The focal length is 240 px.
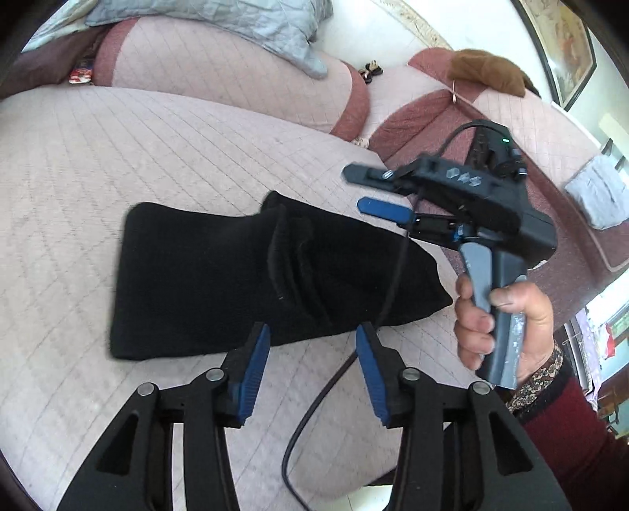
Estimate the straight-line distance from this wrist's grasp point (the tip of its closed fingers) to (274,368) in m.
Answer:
0.078

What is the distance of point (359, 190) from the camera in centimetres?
45.5

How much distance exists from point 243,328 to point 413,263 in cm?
26.7

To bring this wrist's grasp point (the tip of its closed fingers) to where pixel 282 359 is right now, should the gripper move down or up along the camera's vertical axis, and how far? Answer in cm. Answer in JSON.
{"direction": "down", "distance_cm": 4.5}

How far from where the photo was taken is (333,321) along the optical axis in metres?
0.219

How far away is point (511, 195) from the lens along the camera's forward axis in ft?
0.318

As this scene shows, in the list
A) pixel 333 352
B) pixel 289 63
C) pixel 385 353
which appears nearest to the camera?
pixel 385 353

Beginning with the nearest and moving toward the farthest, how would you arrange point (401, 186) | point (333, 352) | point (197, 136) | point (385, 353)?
point (385, 353), point (401, 186), point (333, 352), point (197, 136)

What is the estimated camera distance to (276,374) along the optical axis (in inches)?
7.06

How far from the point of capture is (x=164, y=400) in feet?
0.211

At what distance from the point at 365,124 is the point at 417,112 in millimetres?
176

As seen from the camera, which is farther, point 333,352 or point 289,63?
point 289,63

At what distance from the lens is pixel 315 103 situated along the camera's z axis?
52.9cm

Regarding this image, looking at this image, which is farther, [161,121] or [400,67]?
[400,67]

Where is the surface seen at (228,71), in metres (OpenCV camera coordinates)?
(-0.195, -0.440, 0.397)

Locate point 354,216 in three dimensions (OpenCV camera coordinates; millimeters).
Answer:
(65, -77, 385)

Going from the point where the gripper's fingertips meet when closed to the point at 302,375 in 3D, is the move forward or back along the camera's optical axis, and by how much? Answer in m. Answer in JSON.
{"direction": "forward", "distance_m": 0.059}

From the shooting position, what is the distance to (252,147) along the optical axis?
359 mm

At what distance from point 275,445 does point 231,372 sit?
0.375ft

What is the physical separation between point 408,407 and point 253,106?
2.064 feet

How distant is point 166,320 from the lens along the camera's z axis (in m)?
0.150

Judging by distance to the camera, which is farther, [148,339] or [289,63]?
[289,63]

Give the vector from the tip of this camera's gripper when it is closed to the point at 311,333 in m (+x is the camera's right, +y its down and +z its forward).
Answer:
(-0.002, 0.027, 0.077)

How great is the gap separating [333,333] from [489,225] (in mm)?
165

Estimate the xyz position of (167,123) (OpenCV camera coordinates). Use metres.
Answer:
(-0.236, -0.226, 0.288)

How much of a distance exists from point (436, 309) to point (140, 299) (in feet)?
1.185

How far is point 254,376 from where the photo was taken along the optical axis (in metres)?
0.085
